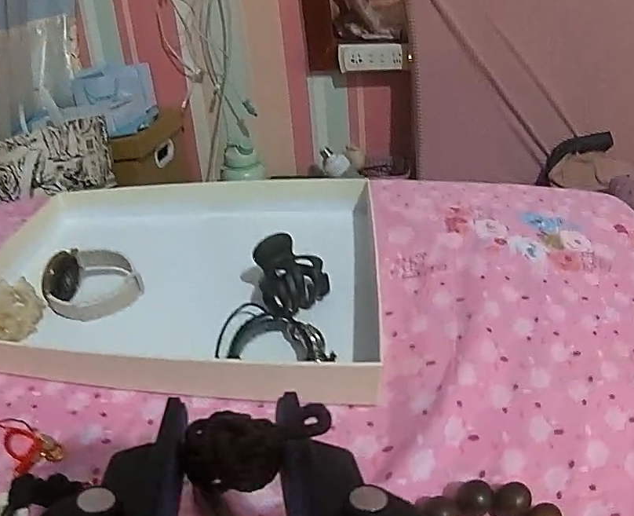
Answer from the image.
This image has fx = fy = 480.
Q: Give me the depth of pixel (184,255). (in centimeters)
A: Estimated at 40.6 centimeters.
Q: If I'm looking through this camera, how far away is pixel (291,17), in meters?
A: It's about 0.988 meters away.
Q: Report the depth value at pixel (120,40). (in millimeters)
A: Close to 1015 millimeters.
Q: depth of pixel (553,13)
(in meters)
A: Close to 0.870 meters.
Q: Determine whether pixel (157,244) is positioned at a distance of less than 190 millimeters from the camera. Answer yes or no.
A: No
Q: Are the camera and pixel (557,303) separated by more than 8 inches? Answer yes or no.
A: Yes
